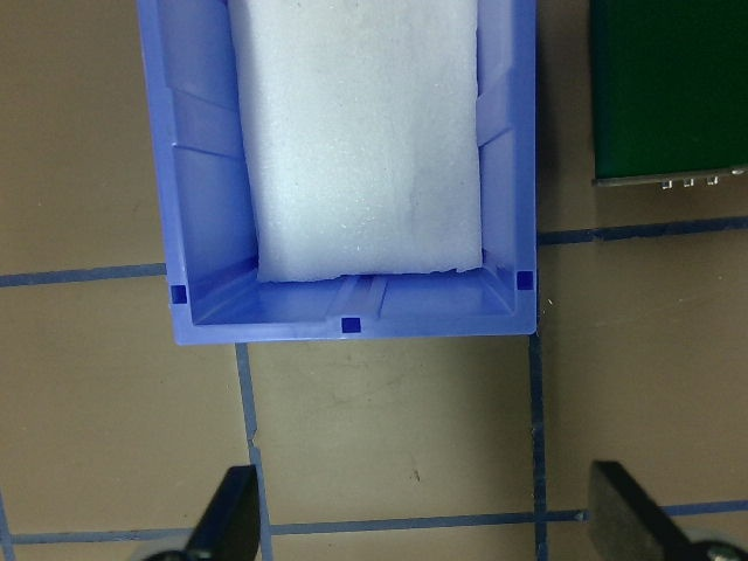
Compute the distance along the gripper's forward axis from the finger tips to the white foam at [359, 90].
0.238 m or so.
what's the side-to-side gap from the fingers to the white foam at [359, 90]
0.027 m to the left, roughly.
